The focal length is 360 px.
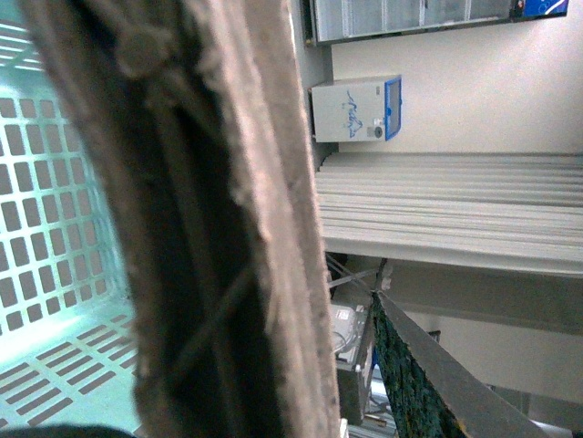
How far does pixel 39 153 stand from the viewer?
0.901 feet

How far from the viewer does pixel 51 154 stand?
0.922 feet

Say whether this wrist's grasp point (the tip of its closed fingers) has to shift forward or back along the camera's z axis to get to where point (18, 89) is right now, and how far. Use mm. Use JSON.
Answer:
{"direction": "forward", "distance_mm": 156}

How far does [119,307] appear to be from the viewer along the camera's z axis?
33.6cm

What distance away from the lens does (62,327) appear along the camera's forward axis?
303 millimetres

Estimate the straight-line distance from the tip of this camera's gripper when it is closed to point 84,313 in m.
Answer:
0.293

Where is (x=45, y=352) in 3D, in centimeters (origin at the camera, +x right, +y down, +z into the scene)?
(-19.7, 10.3, 28.8)

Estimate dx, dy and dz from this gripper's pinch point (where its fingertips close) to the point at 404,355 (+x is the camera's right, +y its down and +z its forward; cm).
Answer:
(1.6, 0.7, -2.3)

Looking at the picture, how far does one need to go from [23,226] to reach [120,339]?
11.7 centimetres

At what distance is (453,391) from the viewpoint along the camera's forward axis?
0.066m

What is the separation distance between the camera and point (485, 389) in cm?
6.6

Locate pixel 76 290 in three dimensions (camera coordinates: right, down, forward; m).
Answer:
(-0.185, 0.058, 0.312)

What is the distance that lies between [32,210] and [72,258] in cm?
5.1

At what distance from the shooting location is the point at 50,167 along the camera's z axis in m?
0.282

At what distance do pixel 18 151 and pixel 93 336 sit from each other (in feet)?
0.517

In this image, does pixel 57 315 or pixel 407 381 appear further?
pixel 57 315

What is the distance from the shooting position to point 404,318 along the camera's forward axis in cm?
8.7

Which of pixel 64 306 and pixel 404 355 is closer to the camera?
pixel 404 355

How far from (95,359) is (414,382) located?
288 mm

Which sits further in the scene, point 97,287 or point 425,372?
point 97,287

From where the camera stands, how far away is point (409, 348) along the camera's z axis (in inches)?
3.01

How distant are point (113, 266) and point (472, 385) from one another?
0.335 metres

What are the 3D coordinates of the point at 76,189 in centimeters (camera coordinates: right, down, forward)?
(-17.8, -2.8, 30.0)
